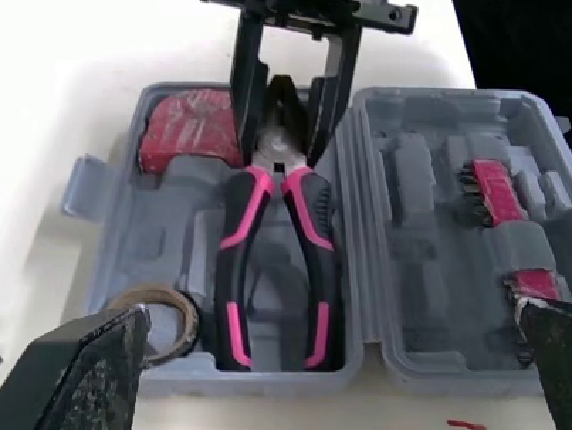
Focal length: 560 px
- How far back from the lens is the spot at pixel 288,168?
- Looks like 27.8 centimeters.
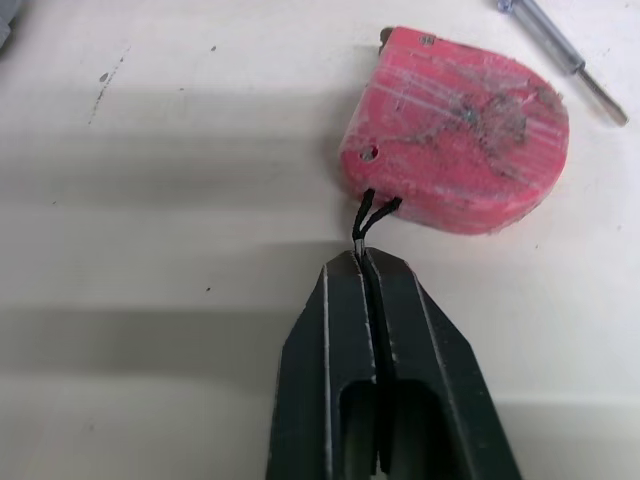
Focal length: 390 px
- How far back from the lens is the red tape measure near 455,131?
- Looks like 10.2 centimeters.
